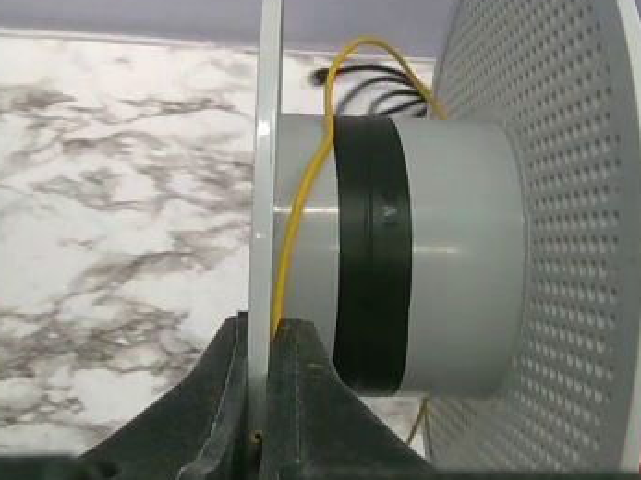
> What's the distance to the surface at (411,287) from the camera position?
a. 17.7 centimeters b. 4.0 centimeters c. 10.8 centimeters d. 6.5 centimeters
a. 17.7 centimeters
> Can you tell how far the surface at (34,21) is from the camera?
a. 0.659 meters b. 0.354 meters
a. 0.659 meters
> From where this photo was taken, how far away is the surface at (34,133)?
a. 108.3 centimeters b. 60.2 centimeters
b. 60.2 centimeters
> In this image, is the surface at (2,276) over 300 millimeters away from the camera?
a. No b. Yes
b. Yes
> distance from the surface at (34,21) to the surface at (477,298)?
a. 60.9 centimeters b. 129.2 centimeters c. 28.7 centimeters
a. 60.9 centimeters
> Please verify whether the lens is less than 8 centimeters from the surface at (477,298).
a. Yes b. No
b. No
